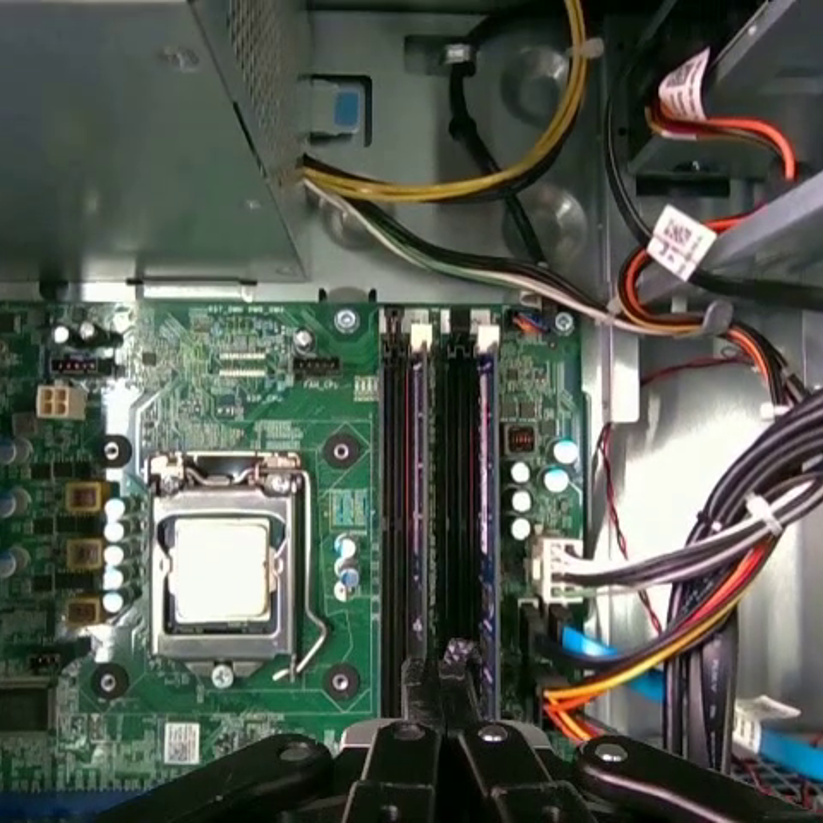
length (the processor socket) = 0.067 metres.
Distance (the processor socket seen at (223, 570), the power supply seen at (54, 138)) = 0.136 metres.
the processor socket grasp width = 0.047 metres.
